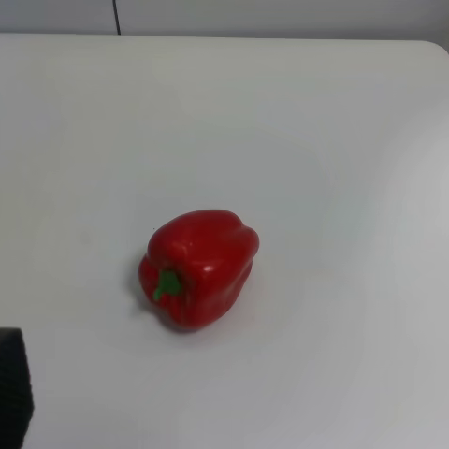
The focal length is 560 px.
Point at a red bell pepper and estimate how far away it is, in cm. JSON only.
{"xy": [198, 267], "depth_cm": 37.1}
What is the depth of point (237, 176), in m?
0.53
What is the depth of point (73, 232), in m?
0.48
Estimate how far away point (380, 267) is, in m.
0.46
